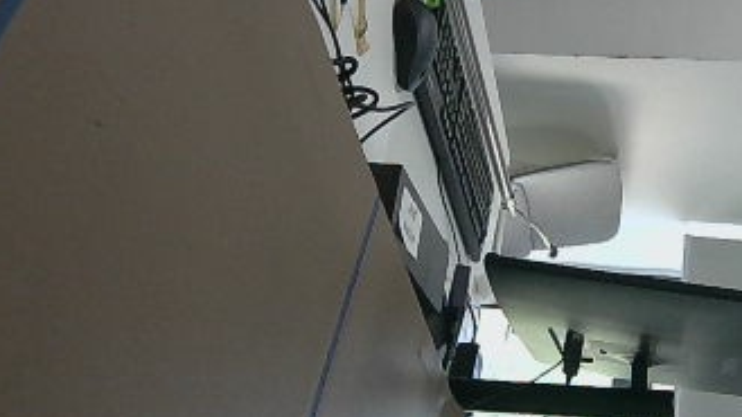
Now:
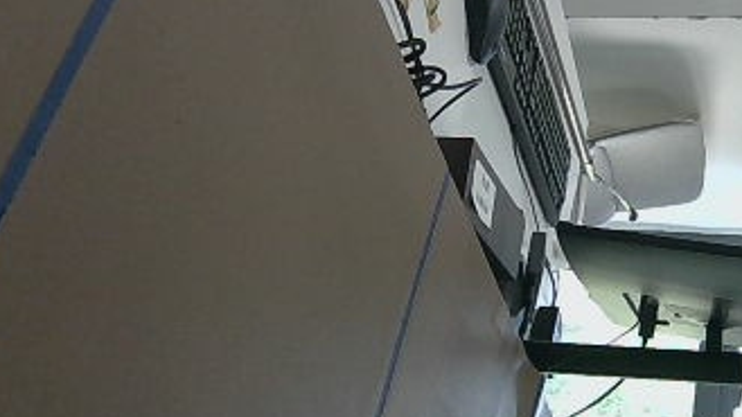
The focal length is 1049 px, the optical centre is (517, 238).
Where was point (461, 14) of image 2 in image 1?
[389, 39]
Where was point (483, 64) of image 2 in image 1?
[410, 91]
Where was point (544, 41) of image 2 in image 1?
[470, 72]
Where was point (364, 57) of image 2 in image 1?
[296, 70]
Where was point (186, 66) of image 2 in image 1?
[107, 66]
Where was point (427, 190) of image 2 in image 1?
[357, 215]
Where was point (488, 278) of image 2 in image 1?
[415, 310]
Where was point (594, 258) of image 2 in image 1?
[521, 291]
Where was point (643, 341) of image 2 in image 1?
[568, 378]
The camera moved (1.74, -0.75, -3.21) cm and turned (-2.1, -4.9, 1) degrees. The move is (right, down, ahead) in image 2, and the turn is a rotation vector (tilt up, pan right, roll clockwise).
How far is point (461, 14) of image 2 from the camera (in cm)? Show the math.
Same point in image 1: (389, 39)
Lens distortion: small
Corrected for the turn = (389, 39) rotated by (2.1, 4.9, -1) degrees = (475, 2)
Shift in x = 475 - 461 = 14 px
Pixels from centre = 475 - 517 = -42 px
Depth = (focal length * move right - pixels from centre * move ahead) / shift = (1049 * 1.74 - (-42) * (-3.21)) / 14 = (1825.26 - 134.82) / 14 = 1690.44 / 14 = 120.7 cm
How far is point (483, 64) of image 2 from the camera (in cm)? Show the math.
Same point in image 1: (410, 91)
Lens distortion: small
Corrected for the turn = (410, 91) rotated by (2.1, 4.9, -1) degrees = (497, 54)
Shift in x = 497 - 483 = 14 px
Pixels from centre = 497 - 517 = -20 px
Depth = (focal length * move right - pixels from centre * move ahead) / shift = (1049 * 1.74 - (-20) * (-3.21)) / 14 = (1825.26 - 64.2) / 14 = 1761.06 / 14 = 125.8 cm
